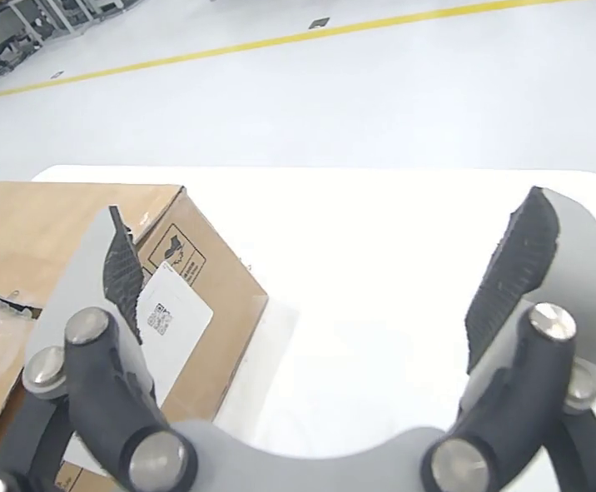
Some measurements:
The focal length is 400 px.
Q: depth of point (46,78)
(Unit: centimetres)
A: 346.1 cm
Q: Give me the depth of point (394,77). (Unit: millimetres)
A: 1639 mm
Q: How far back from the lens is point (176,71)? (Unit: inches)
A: 100.1 in
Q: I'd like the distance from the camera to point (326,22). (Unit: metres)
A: 2.219 m
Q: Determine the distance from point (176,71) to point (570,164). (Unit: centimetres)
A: 235.5 cm
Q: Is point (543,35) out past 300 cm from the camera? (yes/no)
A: no
